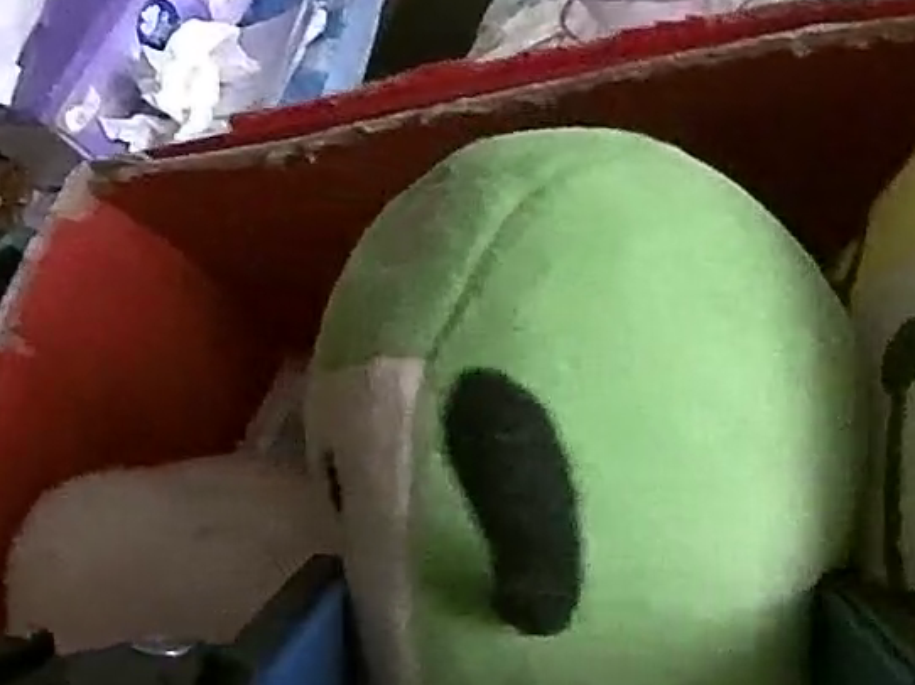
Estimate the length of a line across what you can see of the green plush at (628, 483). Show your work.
Real size ≈ 5.7 cm
Endpoints: (342, 545), (862, 434)
Apparent size = √((862 − 342)² + (545 − 434)²) = 532 px
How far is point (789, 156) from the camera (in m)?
0.219
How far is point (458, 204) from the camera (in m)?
0.133
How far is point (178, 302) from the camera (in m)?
0.322
